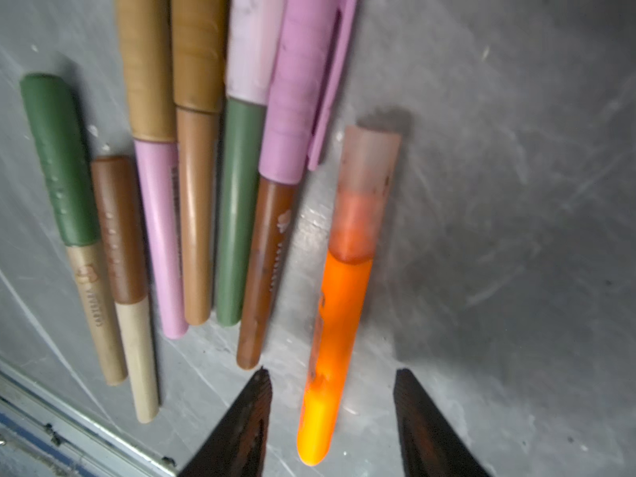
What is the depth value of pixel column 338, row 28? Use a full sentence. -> Seen from the camera, pixel column 338, row 28 lies at a depth of 6.7 cm.
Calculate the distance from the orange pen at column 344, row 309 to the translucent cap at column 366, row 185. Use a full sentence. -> Going straight from the orange pen at column 344, row 309 to the translucent cap at column 366, row 185 covers 3.8 cm.
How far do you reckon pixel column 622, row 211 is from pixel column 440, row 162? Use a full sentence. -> The distance of pixel column 622, row 211 from pixel column 440, row 162 is about 4.9 cm.
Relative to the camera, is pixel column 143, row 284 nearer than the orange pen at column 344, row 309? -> no
